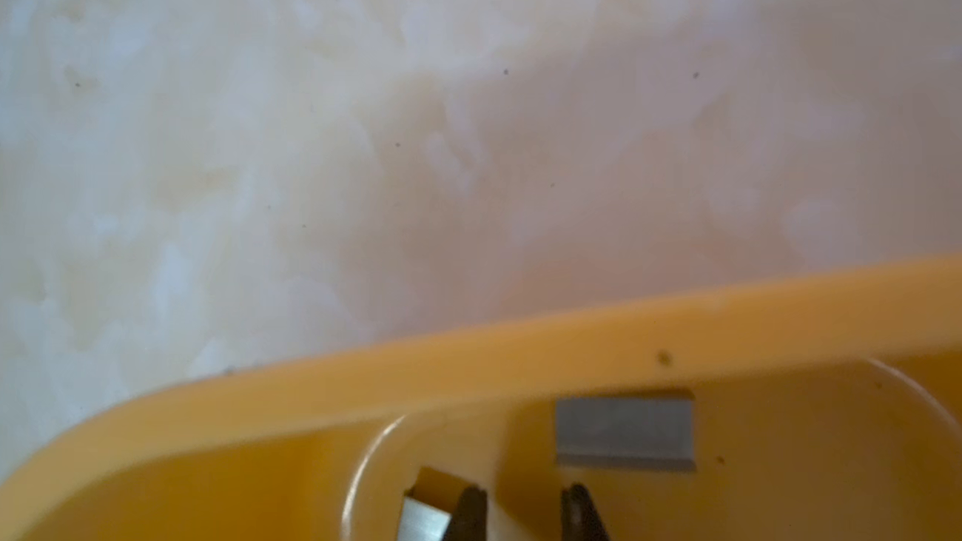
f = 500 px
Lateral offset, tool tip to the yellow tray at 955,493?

77 mm right, roughly.

